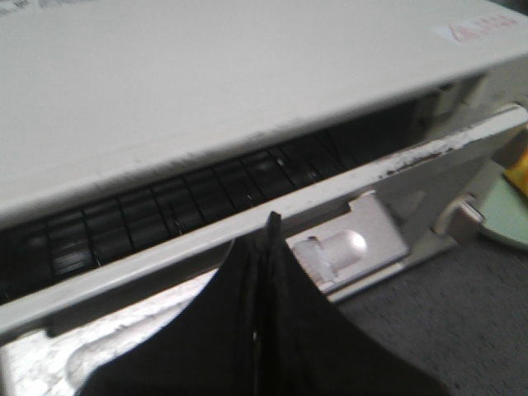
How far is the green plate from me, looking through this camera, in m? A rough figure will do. About 0.35m
